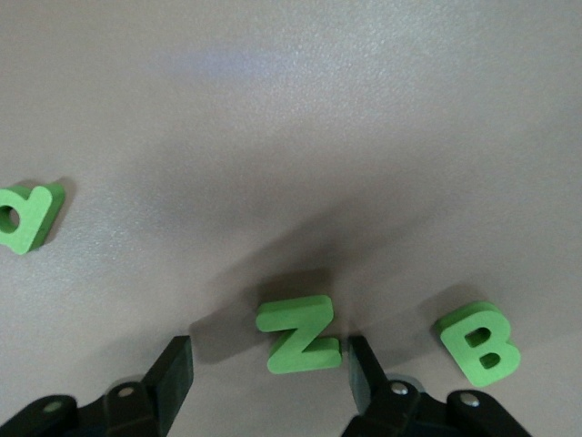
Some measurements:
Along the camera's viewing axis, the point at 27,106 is 13.4 cm out.
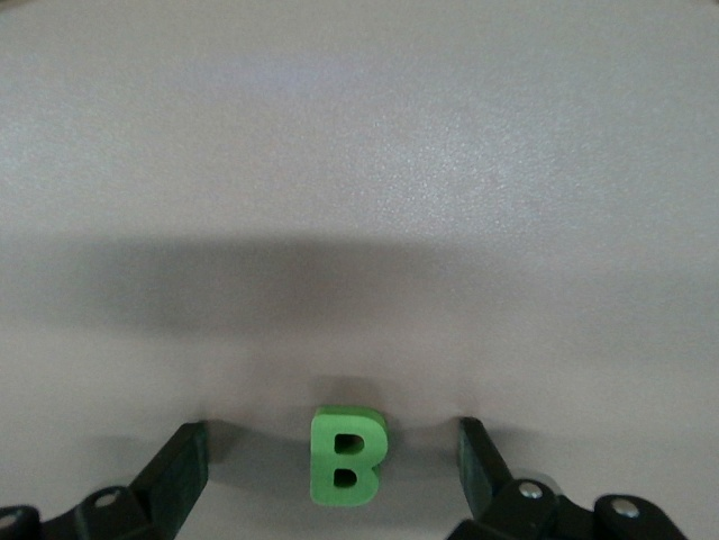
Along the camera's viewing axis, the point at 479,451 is 12.6 cm out.
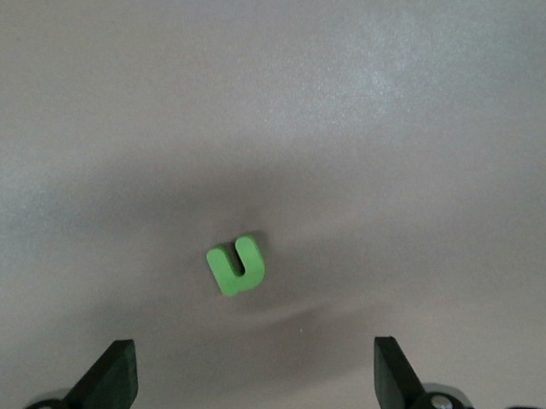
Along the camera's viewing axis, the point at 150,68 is 18.3 cm out.
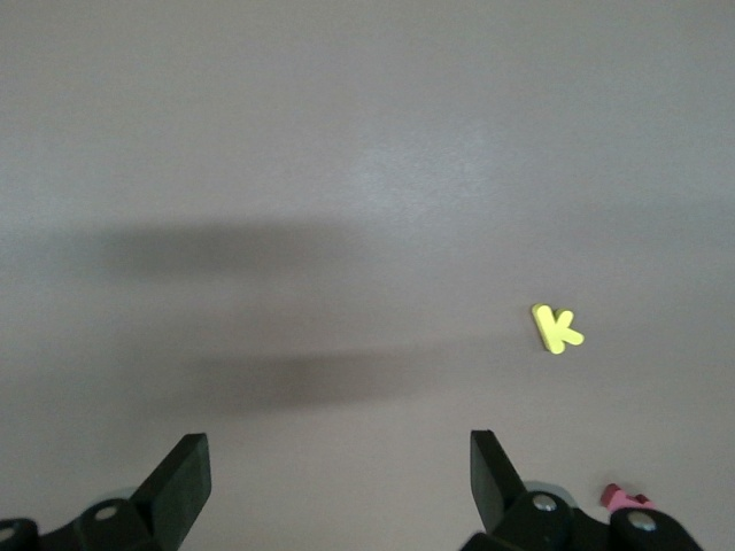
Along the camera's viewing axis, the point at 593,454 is 29.5 cm out.
